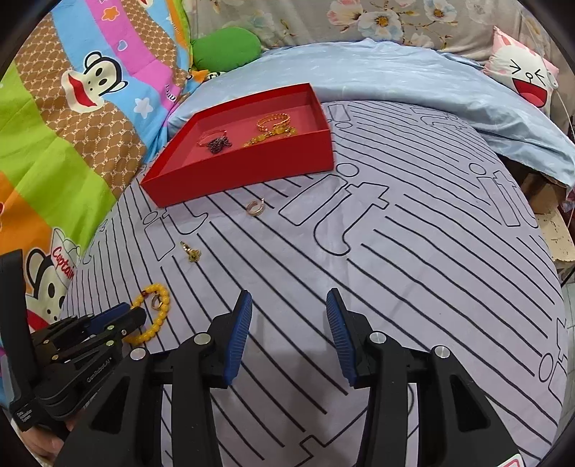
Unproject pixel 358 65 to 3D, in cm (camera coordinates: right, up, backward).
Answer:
(19.0, 48.3, -44.4)

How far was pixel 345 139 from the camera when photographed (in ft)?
0.886

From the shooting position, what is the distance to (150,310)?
7.15 inches

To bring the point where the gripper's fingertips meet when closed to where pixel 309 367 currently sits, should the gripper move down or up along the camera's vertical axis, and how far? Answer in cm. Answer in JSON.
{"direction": "down", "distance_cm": 4.6}

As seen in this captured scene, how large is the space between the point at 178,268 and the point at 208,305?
5.9cm

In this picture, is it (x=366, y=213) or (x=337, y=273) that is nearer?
(x=337, y=273)

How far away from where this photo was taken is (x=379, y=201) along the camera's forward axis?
0.195 m

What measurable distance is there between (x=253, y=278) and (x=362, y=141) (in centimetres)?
22.1

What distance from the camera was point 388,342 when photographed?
0.072 meters

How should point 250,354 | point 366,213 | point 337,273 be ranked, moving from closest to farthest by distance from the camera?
point 250,354
point 337,273
point 366,213

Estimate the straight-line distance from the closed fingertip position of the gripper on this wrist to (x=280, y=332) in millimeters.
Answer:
34

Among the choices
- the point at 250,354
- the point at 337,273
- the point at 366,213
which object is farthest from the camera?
the point at 366,213

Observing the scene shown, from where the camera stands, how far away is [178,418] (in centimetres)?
4.0

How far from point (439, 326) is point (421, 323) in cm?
1.5

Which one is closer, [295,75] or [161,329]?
[161,329]

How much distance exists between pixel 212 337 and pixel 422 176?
0.241 metres

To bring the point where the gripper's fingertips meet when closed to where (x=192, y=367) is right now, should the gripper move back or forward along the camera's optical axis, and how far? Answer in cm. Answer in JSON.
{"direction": "back", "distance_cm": 6.9}

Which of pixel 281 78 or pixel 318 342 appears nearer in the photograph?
pixel 318 342

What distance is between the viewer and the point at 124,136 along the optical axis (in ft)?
1.122

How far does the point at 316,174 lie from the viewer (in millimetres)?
238

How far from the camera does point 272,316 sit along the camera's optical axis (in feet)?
0.514

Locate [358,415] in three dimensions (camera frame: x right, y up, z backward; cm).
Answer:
(4.3, -10.8, -10.2)

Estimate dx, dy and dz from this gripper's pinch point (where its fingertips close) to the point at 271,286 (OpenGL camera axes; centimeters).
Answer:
(-1.4, 0.2, -4.2)

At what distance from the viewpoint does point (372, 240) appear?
6.83 inches

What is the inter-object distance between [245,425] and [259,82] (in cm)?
62.4

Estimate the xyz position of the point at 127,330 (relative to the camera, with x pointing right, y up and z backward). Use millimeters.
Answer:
(-138, -76, -143)

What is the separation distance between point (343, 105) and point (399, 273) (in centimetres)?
33.1
